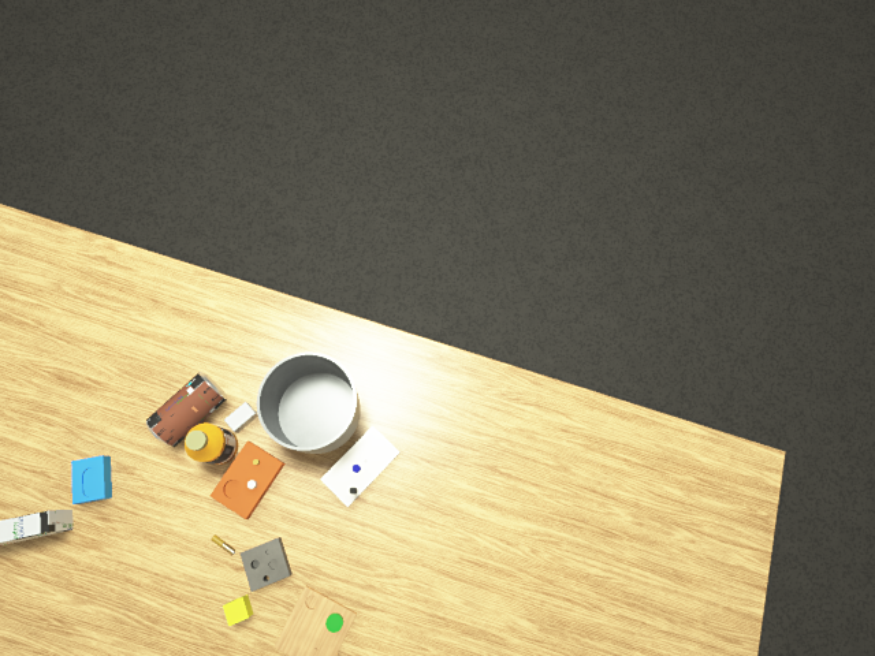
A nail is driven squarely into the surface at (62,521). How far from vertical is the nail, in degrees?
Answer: 90°.
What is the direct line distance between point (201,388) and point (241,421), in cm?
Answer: 8.6 cm.
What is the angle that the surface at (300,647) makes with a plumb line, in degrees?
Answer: 90°.
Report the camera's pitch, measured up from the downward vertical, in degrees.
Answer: 16°.
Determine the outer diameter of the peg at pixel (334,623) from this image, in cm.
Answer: 2.7 cm.
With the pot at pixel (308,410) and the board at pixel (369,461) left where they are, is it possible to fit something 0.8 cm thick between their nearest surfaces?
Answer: Yes.
